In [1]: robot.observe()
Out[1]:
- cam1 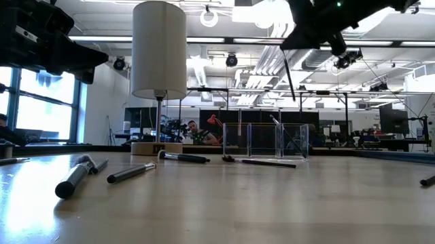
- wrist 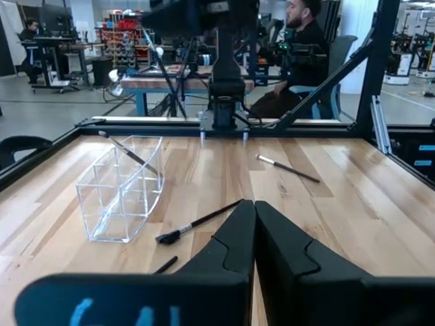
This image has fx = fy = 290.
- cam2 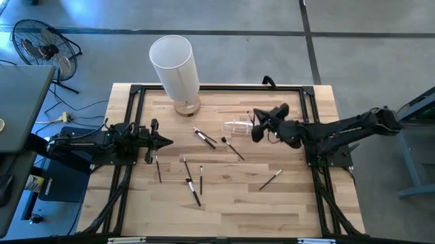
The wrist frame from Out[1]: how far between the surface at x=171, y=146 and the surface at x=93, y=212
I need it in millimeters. 294 mm
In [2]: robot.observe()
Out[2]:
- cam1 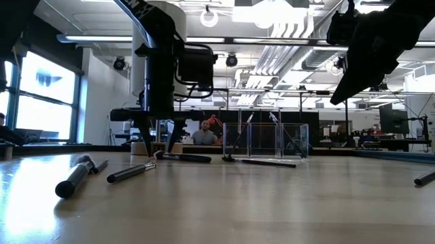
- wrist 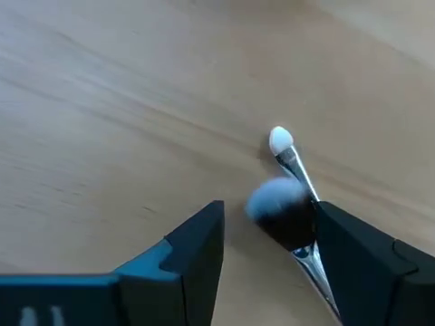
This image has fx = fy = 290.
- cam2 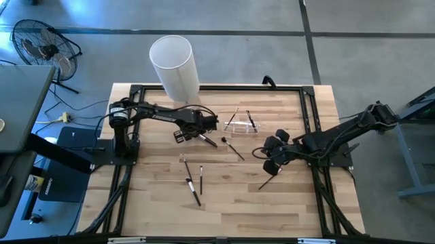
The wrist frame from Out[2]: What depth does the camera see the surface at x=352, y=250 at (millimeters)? 73 mm
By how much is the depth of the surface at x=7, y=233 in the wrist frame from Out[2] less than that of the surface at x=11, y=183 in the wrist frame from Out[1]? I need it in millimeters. 414 mm
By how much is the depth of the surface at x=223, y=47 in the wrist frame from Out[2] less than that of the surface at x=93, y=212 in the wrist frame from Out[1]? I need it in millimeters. 339 mm
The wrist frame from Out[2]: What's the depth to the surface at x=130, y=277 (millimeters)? 35 mm
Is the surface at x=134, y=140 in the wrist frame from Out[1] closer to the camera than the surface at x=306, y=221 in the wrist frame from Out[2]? nope
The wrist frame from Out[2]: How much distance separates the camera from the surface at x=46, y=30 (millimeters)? 84 mm
